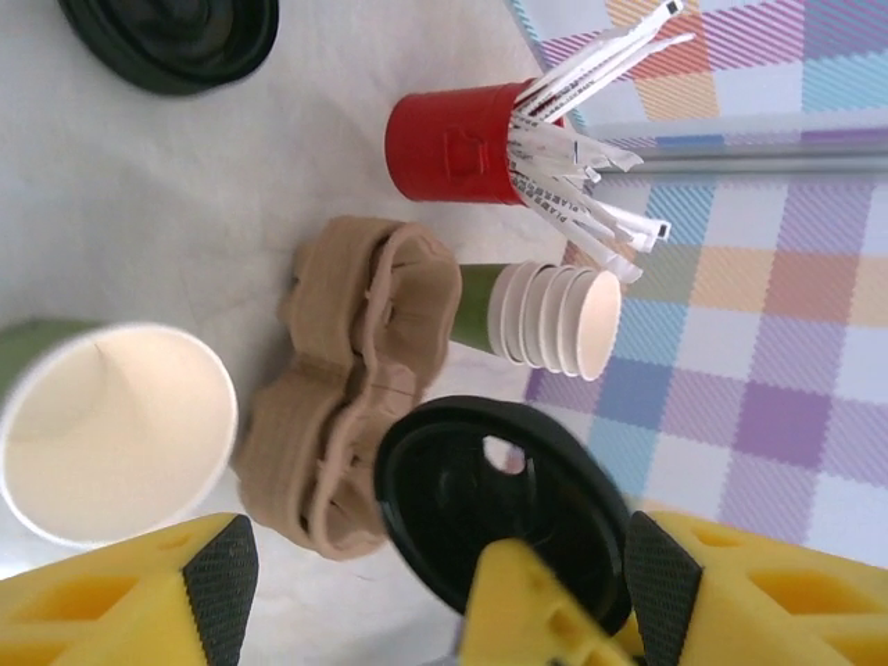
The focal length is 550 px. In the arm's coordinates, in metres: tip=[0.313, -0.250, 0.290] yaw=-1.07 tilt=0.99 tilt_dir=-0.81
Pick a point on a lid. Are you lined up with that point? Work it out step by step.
Lid: at (500, 507)
Spot straight below the gripper: (39, 379)
Offset right in the picture ≈ 0.080 m
Offset up in the picture ≈ -0.044 m
Picture right, in the arm's axes = (cos(yaw), sin(yaw)) = (cos(-1.07), sin(-1.07)) = (0.480, -0.877)
Picture up, in the arm's axes = (-sin(yaw), cos(yaw)) = (0.877, 0.480)
Move = offset right × picture right + offset up × picture up = 0.080 × (0.480, -0.877) + (-0.044) × (0.877, 0.480) = (0.000, -0.091) m
Target = tip + move = (0.313, -0.250) + (0.000, -0.091) = (0.313, -0.341) m
Length of the move = √(0.000² + (-0.091)²) = 0.091 m
Lined up (within 0.02 m)? 0.091 ≥ 0.02, so no
